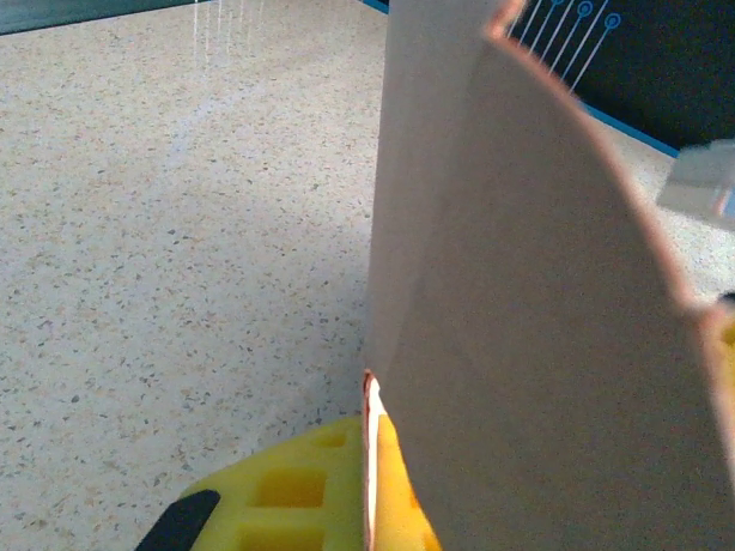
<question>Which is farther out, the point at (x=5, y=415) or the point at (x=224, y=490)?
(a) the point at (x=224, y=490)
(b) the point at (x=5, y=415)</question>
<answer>b</answer>
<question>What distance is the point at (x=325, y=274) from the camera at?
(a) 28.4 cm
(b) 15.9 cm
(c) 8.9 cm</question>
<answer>a</answer>
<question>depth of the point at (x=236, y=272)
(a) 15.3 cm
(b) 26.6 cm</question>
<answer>b</answer>
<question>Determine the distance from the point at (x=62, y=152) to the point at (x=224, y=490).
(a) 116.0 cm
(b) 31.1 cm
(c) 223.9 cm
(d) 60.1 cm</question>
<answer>b</answer>
